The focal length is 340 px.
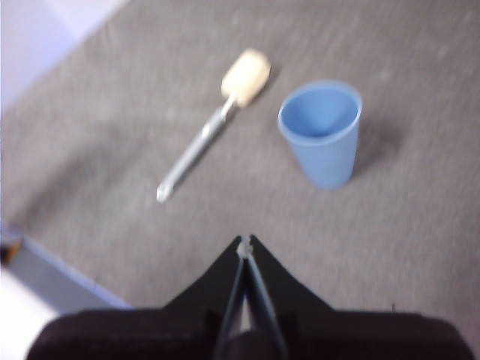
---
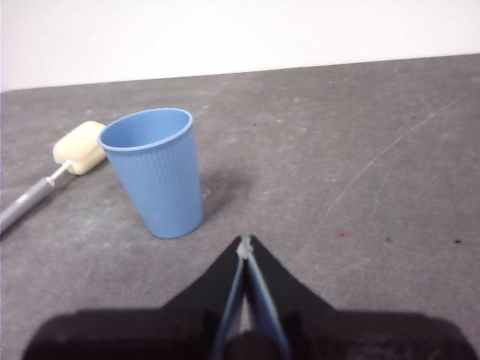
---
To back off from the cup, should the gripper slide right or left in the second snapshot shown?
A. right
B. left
A
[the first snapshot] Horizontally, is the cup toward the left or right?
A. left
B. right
B
